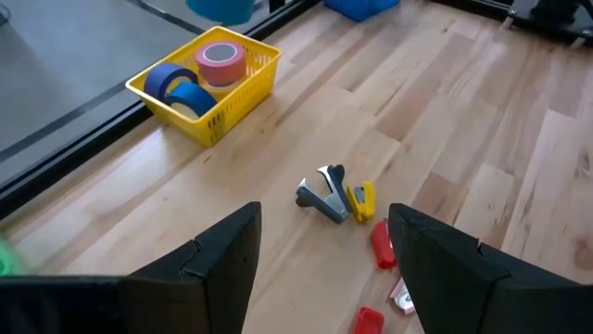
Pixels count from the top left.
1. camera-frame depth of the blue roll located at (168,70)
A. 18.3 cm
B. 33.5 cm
B. 33.5 cm
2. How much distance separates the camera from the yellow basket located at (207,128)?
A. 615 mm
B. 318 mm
B. 318 mm
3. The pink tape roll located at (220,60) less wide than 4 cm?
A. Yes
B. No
B. No
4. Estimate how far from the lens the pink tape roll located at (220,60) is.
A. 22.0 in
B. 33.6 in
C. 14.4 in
C. 14.4 in
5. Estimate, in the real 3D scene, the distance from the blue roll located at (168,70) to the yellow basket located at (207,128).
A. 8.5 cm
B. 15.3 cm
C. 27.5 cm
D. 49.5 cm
A. 8.5 cm
